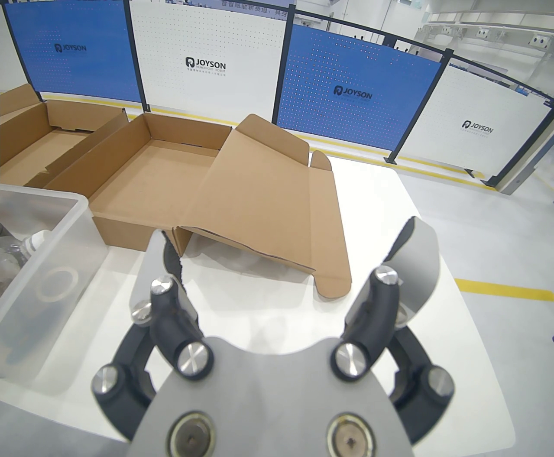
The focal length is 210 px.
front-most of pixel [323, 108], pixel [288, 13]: pixel [288, 13]
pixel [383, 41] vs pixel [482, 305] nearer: pixel [482, 305]
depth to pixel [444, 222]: 6ft
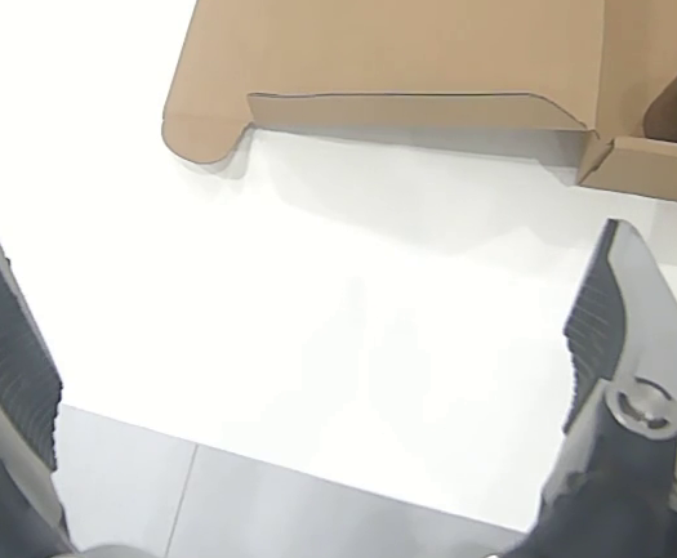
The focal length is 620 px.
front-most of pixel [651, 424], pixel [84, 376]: pixel [651, 424]
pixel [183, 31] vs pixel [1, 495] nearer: pixel [1, 495]
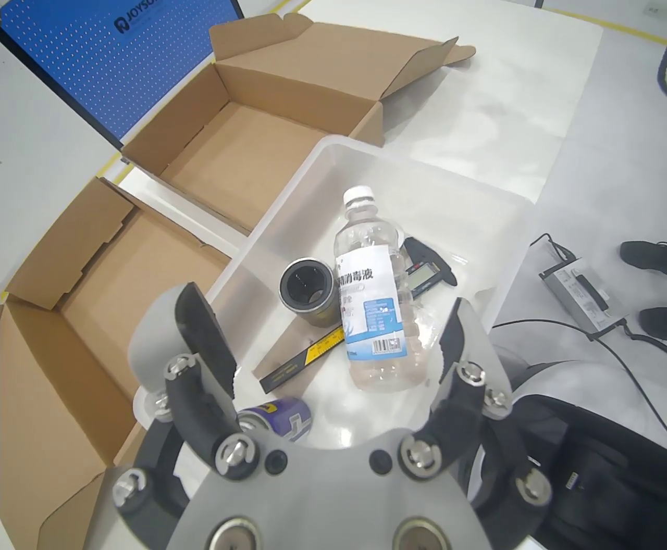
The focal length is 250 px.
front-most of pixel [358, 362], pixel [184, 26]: pixel [358, 362]
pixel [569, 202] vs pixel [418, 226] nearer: pixel [418, 226]
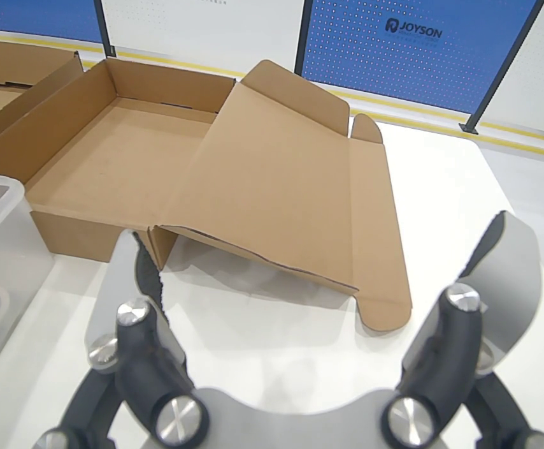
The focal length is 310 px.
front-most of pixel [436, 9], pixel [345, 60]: pixel [436, 9]
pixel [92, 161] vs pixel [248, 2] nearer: pixel [92, 161]
